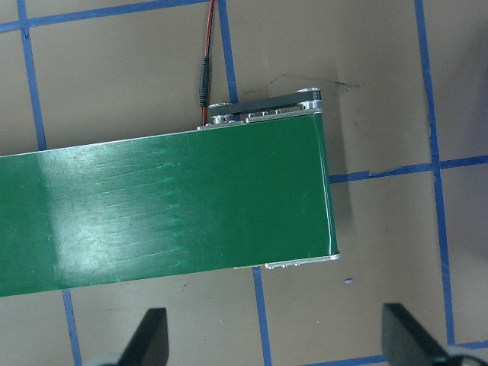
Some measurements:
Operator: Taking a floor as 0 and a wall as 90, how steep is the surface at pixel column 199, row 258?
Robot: 5 degrees
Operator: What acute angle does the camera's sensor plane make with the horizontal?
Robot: 4 degrees
